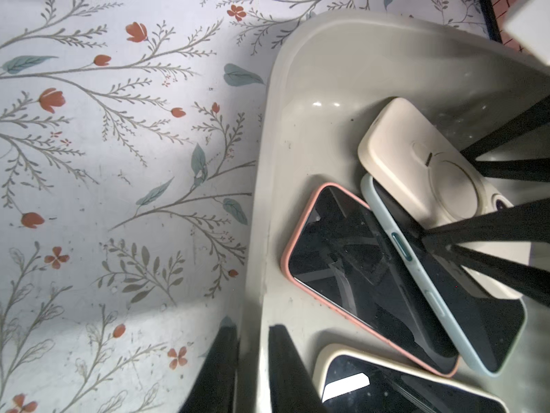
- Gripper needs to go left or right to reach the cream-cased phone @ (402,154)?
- right
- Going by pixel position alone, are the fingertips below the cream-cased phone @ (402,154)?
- yes
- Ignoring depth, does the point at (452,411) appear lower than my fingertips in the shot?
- yes
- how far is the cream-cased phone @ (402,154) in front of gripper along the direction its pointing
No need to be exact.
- 9 centimeters
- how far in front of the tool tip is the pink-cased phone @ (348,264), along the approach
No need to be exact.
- 6 centimeters
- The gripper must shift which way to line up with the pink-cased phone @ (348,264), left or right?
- right
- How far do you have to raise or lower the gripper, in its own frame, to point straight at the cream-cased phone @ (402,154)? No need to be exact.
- 5 centimeters up
